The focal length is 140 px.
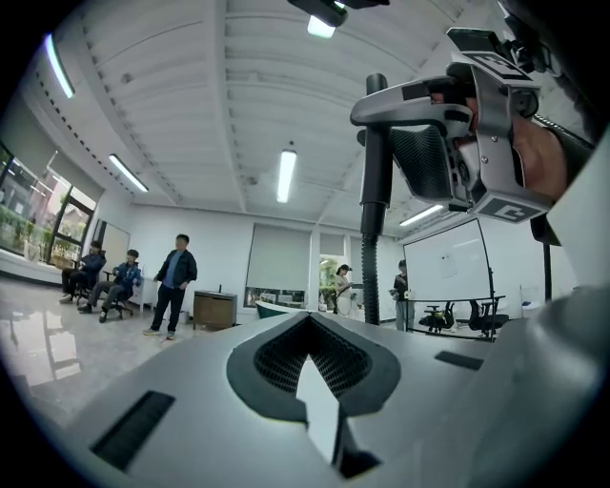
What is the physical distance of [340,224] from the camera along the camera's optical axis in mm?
3767

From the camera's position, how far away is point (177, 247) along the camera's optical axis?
1.798 meters

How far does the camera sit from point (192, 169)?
2016 mm

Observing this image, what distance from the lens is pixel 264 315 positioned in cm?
232.6

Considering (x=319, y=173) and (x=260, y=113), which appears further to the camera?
(x=319, y=173)

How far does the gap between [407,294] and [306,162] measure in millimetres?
2446

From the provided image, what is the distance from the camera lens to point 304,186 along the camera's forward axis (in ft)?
8.526

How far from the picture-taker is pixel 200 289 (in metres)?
2.672

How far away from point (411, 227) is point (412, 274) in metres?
2.921

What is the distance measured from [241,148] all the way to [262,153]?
1.034ft

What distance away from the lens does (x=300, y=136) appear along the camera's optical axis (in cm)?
161.6

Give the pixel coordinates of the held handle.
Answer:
(375,181)

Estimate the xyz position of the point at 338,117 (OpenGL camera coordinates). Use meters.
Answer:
(0.374, 1.432, -1.330)

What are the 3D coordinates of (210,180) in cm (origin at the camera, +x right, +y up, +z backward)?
(-185.6, 119.3, -236.5)

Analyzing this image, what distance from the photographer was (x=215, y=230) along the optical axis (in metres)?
3.092

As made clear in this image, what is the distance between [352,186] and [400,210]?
57.54 inches

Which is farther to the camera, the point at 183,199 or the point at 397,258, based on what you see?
the point at 397,258

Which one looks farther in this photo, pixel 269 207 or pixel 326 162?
pixel 269 207
